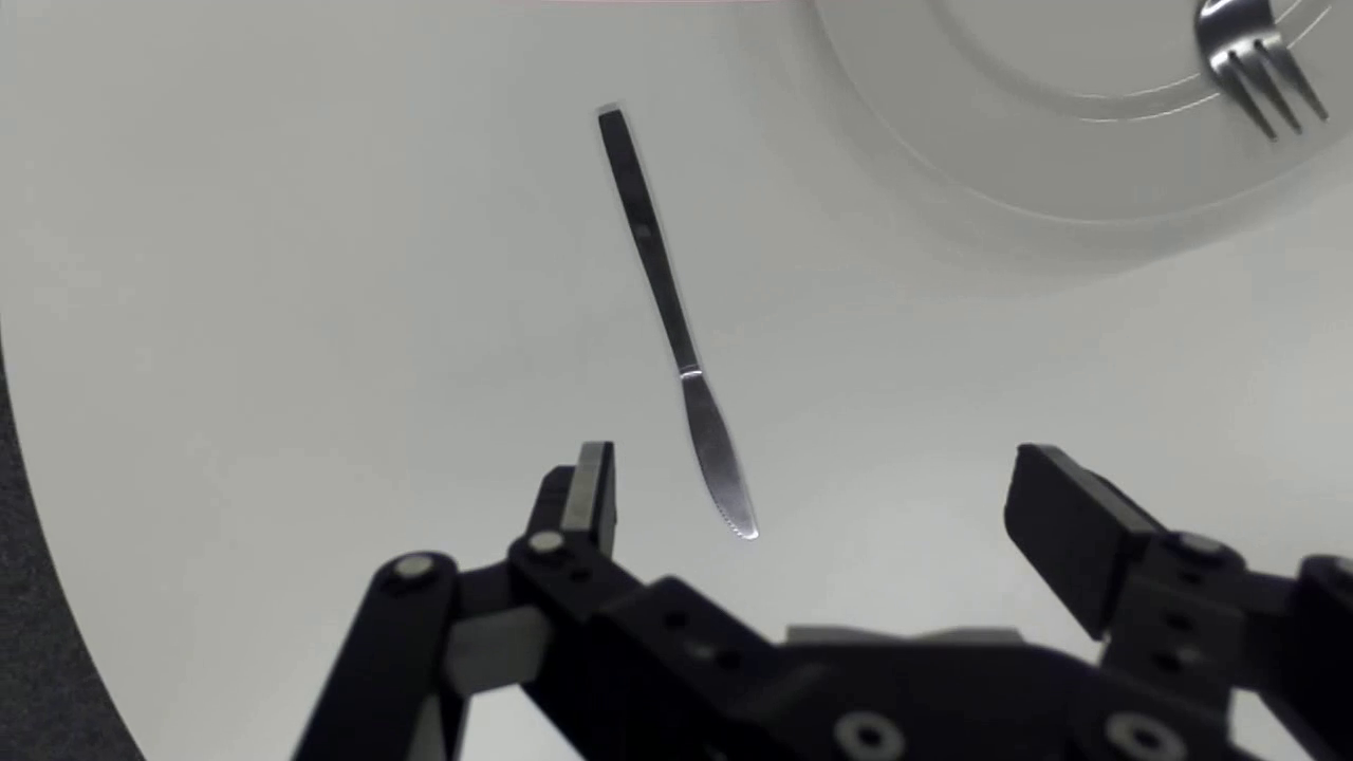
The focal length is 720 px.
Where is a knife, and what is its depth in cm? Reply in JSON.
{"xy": [711, 440], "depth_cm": 33.4}
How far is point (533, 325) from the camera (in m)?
0.316
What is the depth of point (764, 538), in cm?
35.1
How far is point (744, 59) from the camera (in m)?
0.281
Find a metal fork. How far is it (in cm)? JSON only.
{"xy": [1238, 33], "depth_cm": 26.6}
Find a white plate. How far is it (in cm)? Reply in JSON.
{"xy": [1044, 96], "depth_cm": 28.4}
